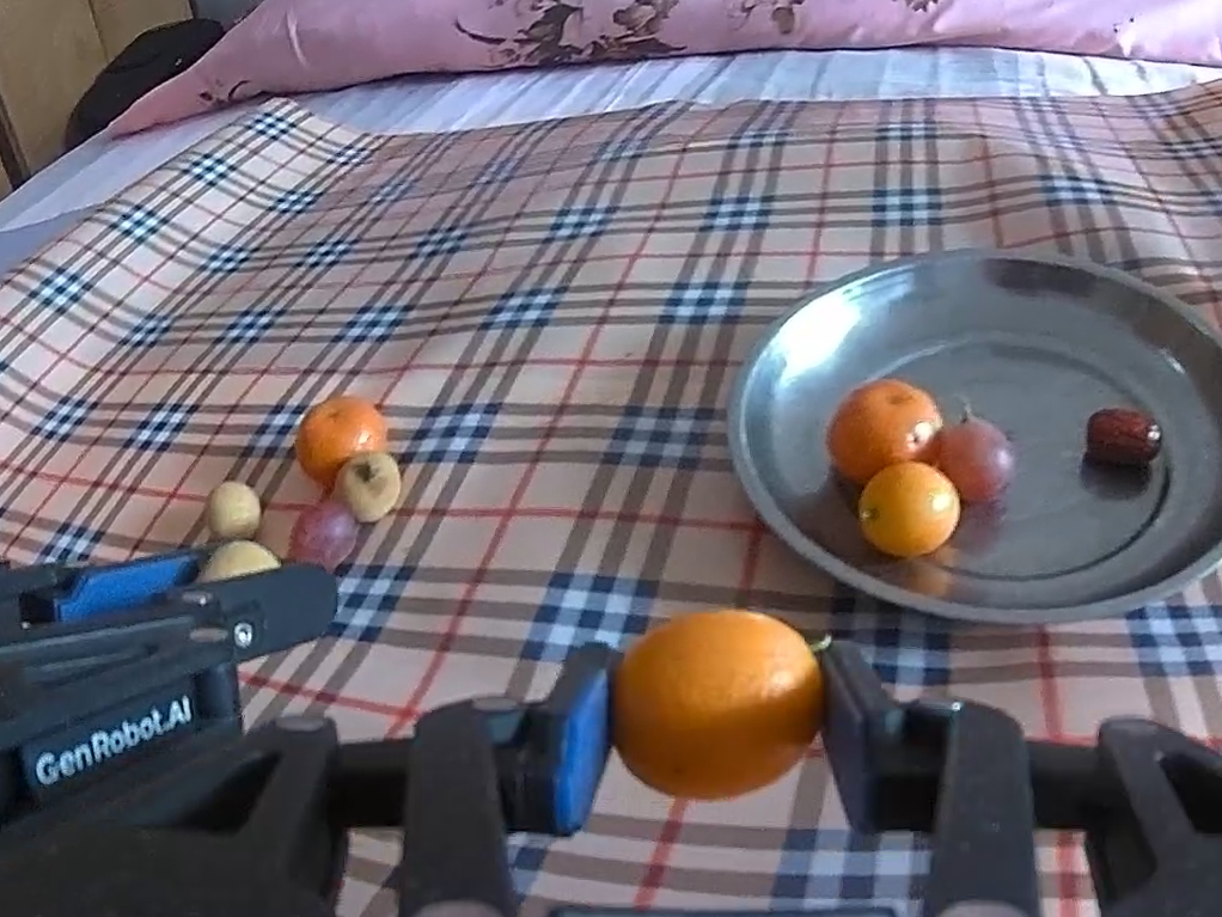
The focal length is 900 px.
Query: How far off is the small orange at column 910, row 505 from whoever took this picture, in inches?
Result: Around 11.5 inches.
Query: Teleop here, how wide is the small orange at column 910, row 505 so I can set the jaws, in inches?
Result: Just about 1.3 inches.
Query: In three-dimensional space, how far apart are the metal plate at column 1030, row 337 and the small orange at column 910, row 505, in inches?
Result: Best guess: 5.5 inches.
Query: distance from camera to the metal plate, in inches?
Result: 15.2 inches.
